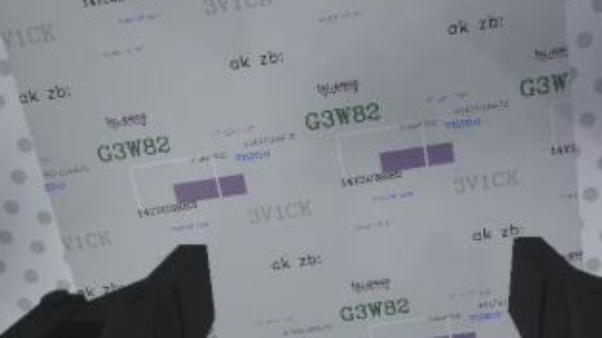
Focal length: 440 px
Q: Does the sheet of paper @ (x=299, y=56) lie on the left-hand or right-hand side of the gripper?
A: Left
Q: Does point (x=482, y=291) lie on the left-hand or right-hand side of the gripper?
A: Right
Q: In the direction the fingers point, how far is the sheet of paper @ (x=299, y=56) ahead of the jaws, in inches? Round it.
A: 3 in
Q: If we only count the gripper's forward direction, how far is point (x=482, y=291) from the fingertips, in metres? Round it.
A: 0.06 m
